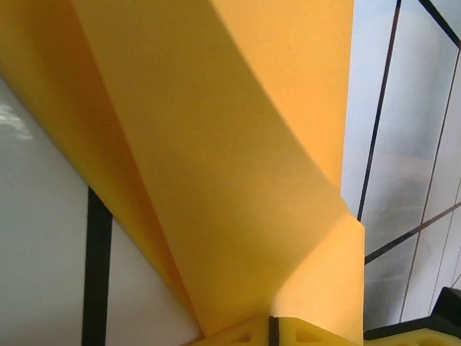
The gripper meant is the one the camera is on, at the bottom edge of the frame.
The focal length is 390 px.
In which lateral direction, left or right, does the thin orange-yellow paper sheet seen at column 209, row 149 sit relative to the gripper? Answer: I'd say left.
